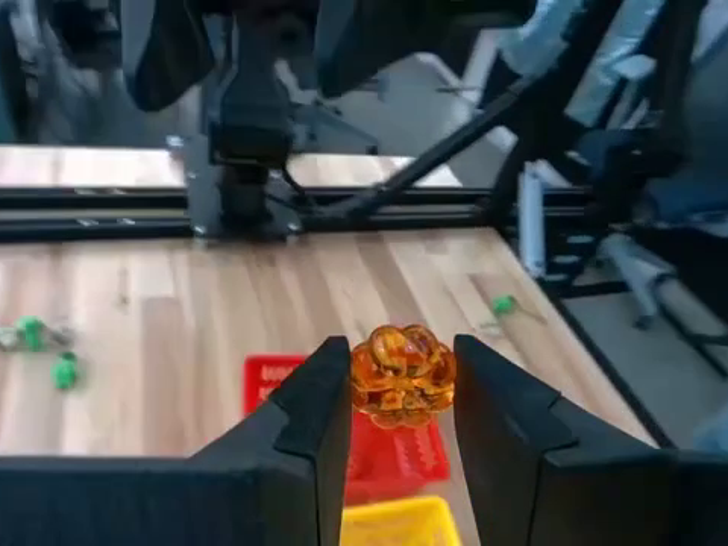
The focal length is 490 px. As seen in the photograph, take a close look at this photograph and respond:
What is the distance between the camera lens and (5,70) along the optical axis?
1.603m

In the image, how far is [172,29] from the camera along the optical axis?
148 millimetres

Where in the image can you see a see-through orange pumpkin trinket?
(401, 373)

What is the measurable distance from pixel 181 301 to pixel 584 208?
63.8 cm

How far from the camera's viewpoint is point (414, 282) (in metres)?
0.604

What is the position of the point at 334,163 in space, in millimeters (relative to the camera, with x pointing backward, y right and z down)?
(-749, -45, -167)

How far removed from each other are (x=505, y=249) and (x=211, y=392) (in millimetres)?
452

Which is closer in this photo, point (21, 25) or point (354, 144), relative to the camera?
point (21, 25)

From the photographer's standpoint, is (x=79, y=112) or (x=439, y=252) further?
(x=79, y=112)

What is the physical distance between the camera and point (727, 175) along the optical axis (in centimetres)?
156.8

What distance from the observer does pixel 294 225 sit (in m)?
0.591

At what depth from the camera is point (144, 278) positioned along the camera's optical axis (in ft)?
1.675

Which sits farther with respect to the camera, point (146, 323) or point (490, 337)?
point (490, 337)

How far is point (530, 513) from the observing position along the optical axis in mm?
64

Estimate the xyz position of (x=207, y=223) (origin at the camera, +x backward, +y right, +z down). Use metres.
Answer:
(-0.557, -0.179, -0.056)

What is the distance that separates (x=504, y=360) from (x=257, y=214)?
1.710 feet

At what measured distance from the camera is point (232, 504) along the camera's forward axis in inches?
1.36

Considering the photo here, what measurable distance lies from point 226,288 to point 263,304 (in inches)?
1.71
